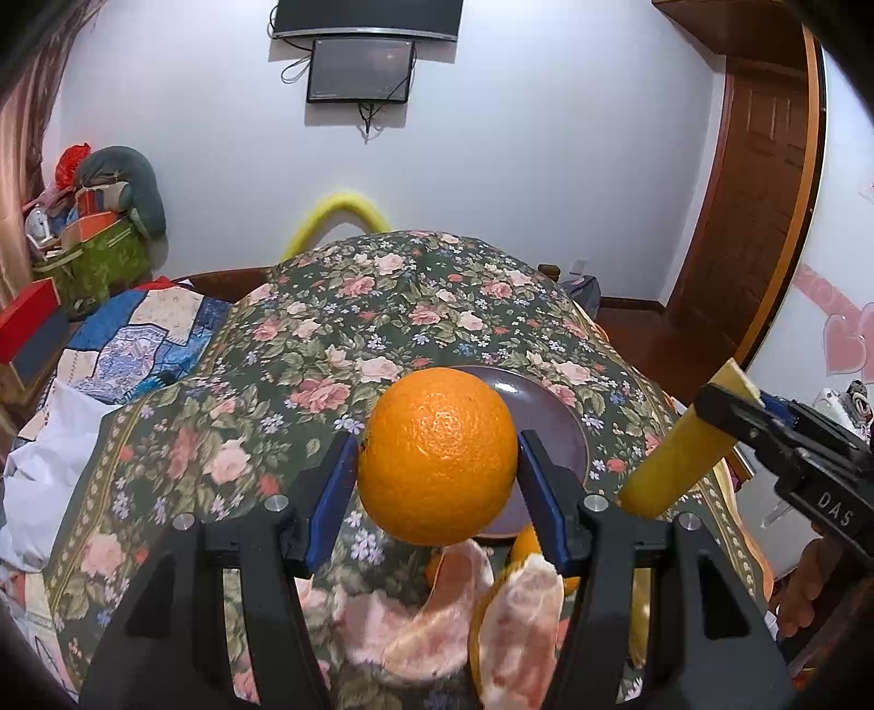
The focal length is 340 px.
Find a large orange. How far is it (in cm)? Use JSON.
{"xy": [438, 457], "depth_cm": 9.4}
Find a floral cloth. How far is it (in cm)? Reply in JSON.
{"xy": [299, 366], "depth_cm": 35.1}
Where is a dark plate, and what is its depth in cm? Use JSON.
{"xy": [532, 405], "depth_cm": 34.3}
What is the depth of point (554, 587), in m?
0.15
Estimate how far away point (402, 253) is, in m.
0.61
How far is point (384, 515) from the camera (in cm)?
9.6
